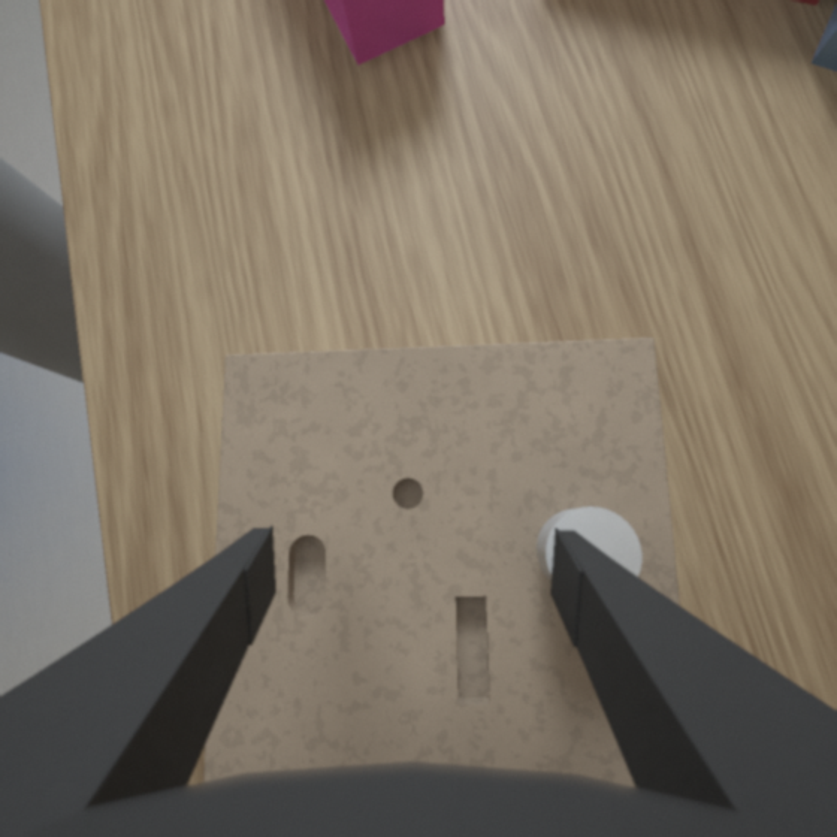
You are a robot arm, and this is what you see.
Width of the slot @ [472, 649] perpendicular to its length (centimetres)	1
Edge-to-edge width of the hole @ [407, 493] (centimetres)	1
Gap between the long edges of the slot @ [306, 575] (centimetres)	1
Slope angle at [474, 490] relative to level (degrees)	0
